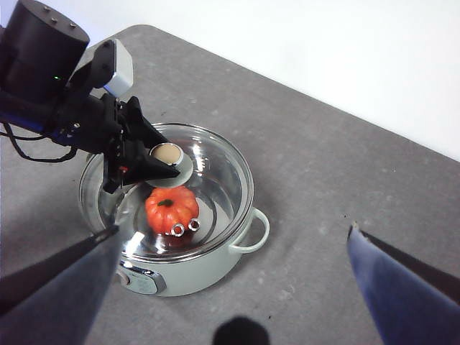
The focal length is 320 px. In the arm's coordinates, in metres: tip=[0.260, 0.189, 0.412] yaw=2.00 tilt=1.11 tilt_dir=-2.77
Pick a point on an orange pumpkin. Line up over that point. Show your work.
Orange pumpkin: at (171, 207)
Where the gripper would land: below the image
Offset right in the image ≈ -0.062 m
Offset up in the image ≈ 0.211 m
Image right, in the arm's axes = (cos(yaw), sin(yaw)) = (cos(2.00), sin(2.00)) = (-0.416, 0.909)
Image up, in the arm's axes = (-sin(yaw), cos(yaw)) = (-0.909, -0.416)
Move = offset right * image right + offset up * image up = -0.062 * (-0.416, 0.909) + 0.211 * (-0.909, -0.416) = (-0.166, -0.144) m
Goal = tip + move = (0.260, 0.189) + (-0.166, -0.144) = (0.094, 0.045) m
Distance to move = sqrt((-0.166)^2 + (-0.144)^2) = 0.220 m
Lined up to begin with (within 0.02 m)? 0.220 >= 0.02, so no
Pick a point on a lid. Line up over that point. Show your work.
Lid: at (208, 169)
Where the gripper would land: below the image
Offset right in the image ≈ -0.011 m
Offset up in the image ≈ 0.303 m
Image right, in the arm's axes = (cos(yaw), sin(yaw)) = (cos(2.00), sin(2.00)) = (-0.416, 0.909)
Image up, in the arm's axes = (-sin(yaw), cos(yaw)) = (-0.909, -0.416)
Move = offset right * image right + offset up * image up = -0.011 * (-0.416, 0.909) + 0.303 * (-0.909, -0.416) = (-0.271, -0.136) m
Goal = tip + move = (0.260, 0.189) + (-0.271, -0.136) = (-0.011, 0.053) m
Distance to move = sqrt((-0.271)^2 + (-0.136)^2) = 0.303 m
Lined up to begin with (within 0.02 m)? 0.303 >= 0.02, so no
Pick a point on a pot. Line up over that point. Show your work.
Pot: at (208, 266)
Where the gripper would land: below the image
Offset right in the image ≈ -0.001 m
Offset up in the image ≈ 0.125 m
Image right, in the arm's axes = (cos(yaw), sin(yaw)) = (cos(2.00), sin(2.00)) = (-0.416, 0.909)
Image up, in the arm's axes = (-sin(yaw), cos(yaw)) = (-0.909, -0.416)
Move = offset right * image right + offset up * image up = -0.001 * (-0.416, 0.909) + 0.125 * (-0.909, -0.416) = (-0.113, -0.053) m
Goal = tip + move = (0.260, 0.189) + (-0.113, -0.053) = (0.147, 0.136) m
Distance to move = sqrt((-0.113)^2 + (-0.053)^2) = 0.125 m
Lined up to begin with (within 0.02 m)? 0.125 >= 0.02, so no
